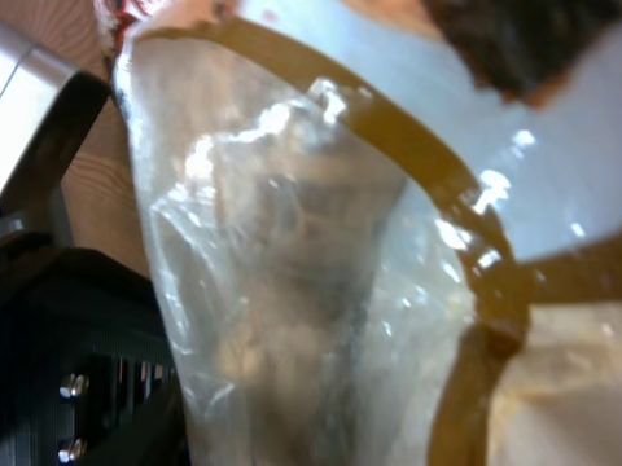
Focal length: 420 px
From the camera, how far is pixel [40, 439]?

4.7 in.

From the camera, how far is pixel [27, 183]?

4.3 in.

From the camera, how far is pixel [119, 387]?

4.9 in.

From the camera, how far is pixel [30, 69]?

3.9 in.

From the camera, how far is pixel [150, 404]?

2.8 in.

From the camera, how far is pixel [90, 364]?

4.8 in.

